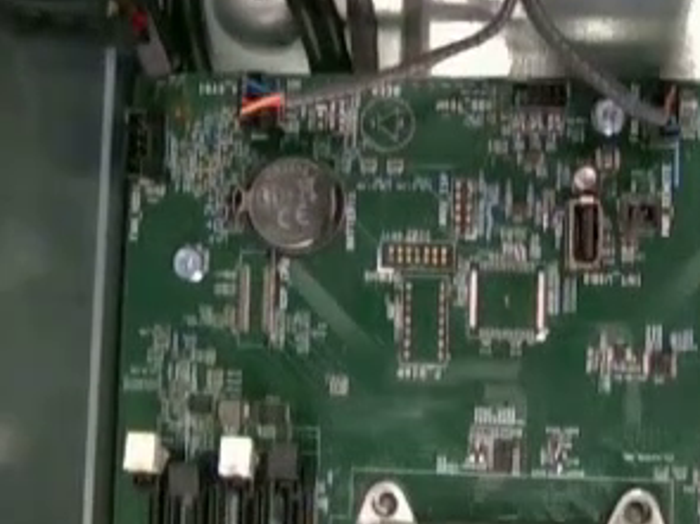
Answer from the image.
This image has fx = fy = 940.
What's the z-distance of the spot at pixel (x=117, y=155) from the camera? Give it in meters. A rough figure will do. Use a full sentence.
The depth of the spot at pixel (x=117, y=155) is 0.22 m.

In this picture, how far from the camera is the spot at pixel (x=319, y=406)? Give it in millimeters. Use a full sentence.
Relative to the camera, the spot at pixel (x=319, y=406) sits at a depth of 216 mm.

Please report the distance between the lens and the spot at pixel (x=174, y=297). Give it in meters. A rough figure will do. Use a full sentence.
The spot at pixel (x=174, y=297) has a depth from the camera of 0.22 m.

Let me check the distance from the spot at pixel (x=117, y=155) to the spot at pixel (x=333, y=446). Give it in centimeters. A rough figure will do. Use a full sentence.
A string stretched from the spot at pixel (x=117, y=155) to the spot at pixel (x=333, y=446) would measure 8 cm.

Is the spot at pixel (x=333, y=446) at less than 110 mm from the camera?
Nope.

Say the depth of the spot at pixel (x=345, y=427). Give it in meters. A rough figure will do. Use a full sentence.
The range from the camera to the spot at pixel (x=345, y=427) is 0.22 m.

